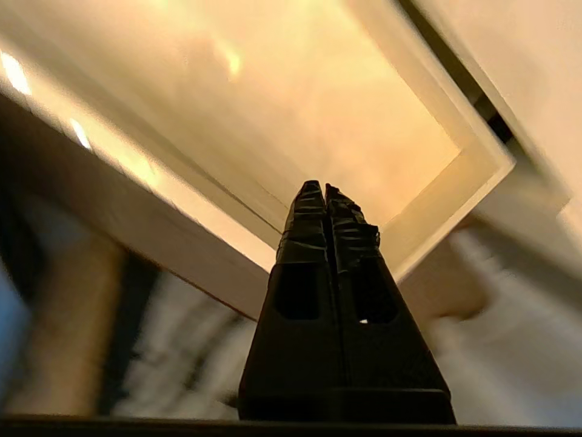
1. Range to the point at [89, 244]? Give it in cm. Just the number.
67.8
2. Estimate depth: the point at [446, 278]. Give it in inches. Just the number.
35.9
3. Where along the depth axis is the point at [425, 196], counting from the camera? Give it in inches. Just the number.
17.0
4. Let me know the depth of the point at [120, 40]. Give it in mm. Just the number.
312
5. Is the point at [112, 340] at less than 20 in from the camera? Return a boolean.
false
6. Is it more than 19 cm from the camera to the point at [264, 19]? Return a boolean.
true
